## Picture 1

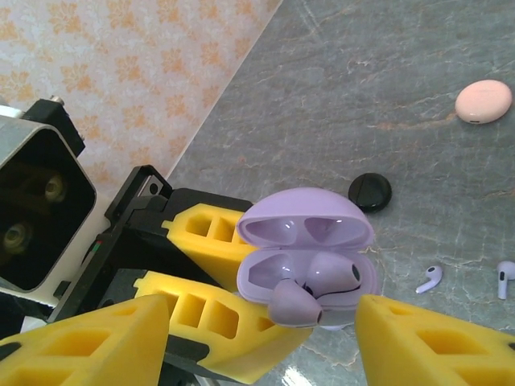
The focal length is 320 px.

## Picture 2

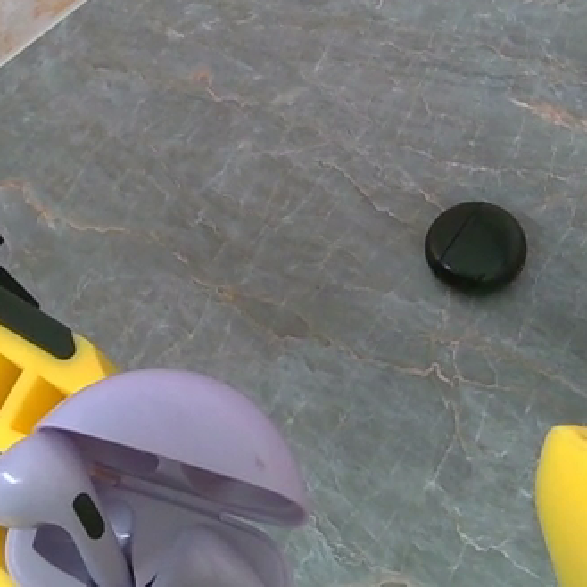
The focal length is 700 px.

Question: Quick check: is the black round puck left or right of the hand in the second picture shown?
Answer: right

